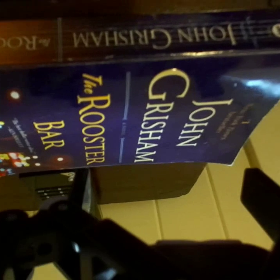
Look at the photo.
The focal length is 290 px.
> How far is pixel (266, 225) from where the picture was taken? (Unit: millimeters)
142 mm
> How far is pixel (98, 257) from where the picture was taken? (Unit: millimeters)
91 mm
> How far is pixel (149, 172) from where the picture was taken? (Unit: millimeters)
288 mm
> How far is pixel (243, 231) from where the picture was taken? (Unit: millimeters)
385 mm
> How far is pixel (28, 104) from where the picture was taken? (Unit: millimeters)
131 mm
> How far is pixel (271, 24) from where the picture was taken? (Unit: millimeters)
129 mm
